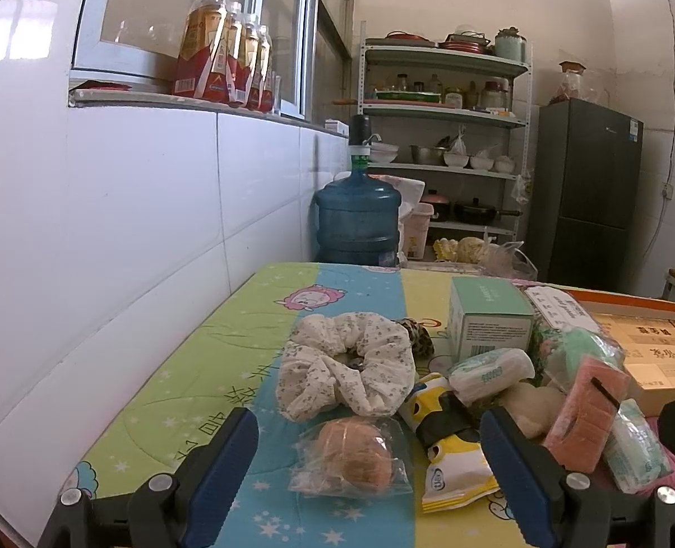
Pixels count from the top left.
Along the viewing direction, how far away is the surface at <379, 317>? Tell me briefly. The surface at <379, 317> sits about 26.1 cm away.
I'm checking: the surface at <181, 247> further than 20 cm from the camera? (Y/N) Y.
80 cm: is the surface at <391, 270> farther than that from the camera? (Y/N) N.
